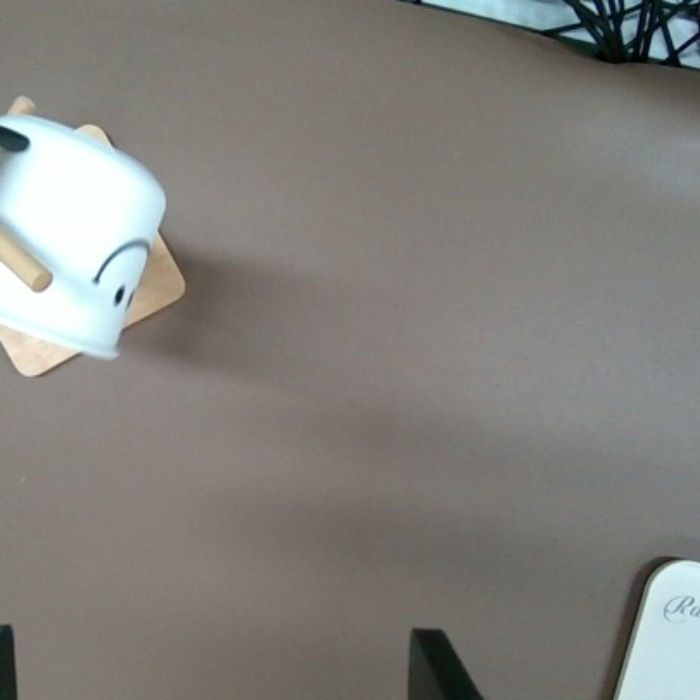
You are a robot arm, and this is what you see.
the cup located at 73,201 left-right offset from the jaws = Left 68 millimeters.
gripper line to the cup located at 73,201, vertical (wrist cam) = Up 141 millimeters.
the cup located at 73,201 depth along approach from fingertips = 136 millimeters.
